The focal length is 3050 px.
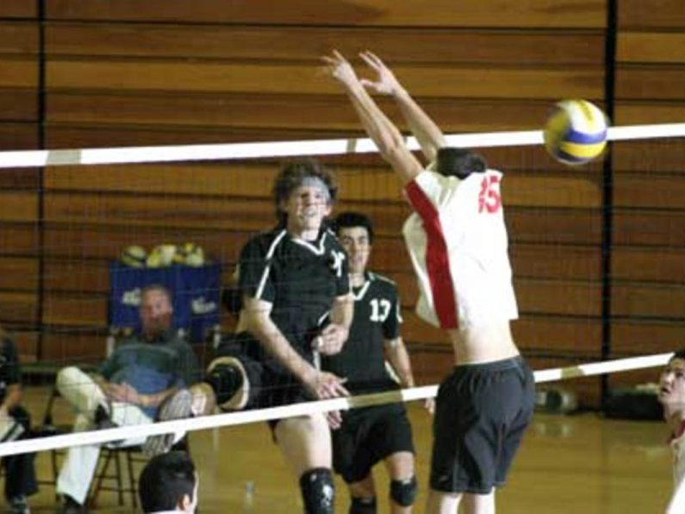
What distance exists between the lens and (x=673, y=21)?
20.8m

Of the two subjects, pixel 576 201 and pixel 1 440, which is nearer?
pixel 1 440

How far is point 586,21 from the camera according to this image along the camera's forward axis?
2103cm

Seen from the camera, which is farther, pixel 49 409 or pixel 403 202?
pixel 403 202

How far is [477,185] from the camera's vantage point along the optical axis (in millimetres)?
11906

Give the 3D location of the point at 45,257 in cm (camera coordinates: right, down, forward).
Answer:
(-216, 1, 2227)

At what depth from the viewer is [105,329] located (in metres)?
21.7

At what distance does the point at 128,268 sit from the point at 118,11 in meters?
2.69

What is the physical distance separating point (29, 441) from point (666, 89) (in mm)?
9471

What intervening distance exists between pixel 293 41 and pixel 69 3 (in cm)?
176

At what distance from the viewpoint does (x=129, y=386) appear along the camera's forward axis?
661 inches

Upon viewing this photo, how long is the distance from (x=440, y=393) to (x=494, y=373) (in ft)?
0.96

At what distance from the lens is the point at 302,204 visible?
42.6ft

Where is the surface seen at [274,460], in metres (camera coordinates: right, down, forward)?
(-0.41, 1.24, 18.63)

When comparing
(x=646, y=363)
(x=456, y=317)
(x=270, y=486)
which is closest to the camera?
(x=456, y=317)

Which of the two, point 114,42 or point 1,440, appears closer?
point 1,440

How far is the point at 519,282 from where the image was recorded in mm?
20650

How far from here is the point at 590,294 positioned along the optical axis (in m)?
21.1

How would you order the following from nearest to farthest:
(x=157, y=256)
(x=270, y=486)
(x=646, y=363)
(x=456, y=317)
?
1. (x=456, y=317)
2. (x=646, y=363)
3. (x=270, y=486)
4. (x=157, y=256)

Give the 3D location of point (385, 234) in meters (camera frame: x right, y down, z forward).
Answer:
(0.30, -0.16, 21.47)

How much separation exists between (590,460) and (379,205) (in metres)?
3.40

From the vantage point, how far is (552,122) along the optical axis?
12831 millimetres

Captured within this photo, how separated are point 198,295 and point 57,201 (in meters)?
2.29
